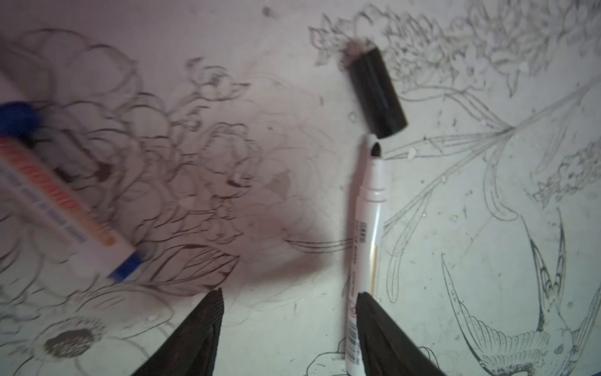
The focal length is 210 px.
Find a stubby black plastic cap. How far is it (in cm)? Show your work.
Pixel: (377, 94)
Edge pixels: (358, 48), (392, 136)
Span in pixels = √((392 − 358)² + (136 − 48)²) = 94 px
True span ≈ 4.0 cm
Distance from the camera = focal length × true span ÷ span in pixels = 210 × 4.0 ÷ 94 = 8.9 cm
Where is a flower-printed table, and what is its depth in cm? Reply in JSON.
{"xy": [487, 293], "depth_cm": 13.6}
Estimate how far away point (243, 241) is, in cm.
10.6
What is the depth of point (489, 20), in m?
0.10
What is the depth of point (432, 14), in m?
0.10
